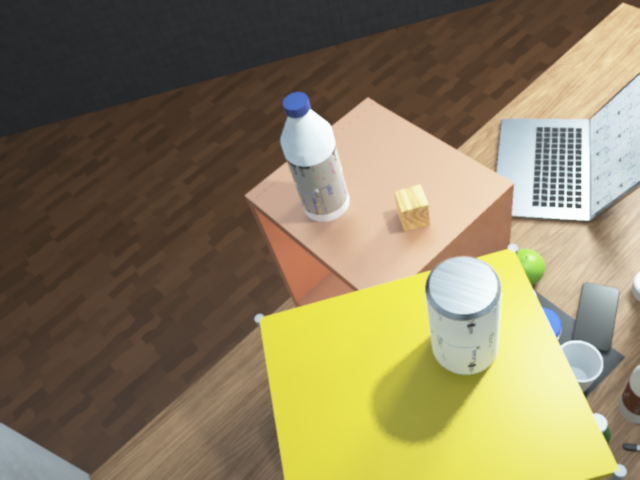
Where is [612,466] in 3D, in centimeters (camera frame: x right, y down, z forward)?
(25.9, 20.0, 56.3)

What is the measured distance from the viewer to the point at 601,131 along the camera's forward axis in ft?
5.13

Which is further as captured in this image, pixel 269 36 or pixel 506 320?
pixel 269 36

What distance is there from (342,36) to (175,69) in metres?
0.91

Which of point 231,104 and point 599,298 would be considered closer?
point 599,298

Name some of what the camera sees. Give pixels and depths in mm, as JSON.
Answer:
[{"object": "laptop", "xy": [573, 160], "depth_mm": 1579}, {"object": "can", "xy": [464, 314], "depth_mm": 542}]

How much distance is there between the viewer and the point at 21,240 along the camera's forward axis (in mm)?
3041

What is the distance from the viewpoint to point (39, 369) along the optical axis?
102.00 inches

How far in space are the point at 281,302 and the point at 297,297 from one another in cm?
141.9

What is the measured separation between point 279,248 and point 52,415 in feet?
6.07

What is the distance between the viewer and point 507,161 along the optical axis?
1618 mm

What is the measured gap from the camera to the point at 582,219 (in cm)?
147.6

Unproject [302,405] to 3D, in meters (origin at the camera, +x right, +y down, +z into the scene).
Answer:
(-0.018, 0.170, 0.653)

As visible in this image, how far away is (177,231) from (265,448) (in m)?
1.71

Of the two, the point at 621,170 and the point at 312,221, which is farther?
the point at 621,170

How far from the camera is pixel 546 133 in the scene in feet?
5.40

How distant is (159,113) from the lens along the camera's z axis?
3.39 m

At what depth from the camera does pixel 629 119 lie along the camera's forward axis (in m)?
1.46
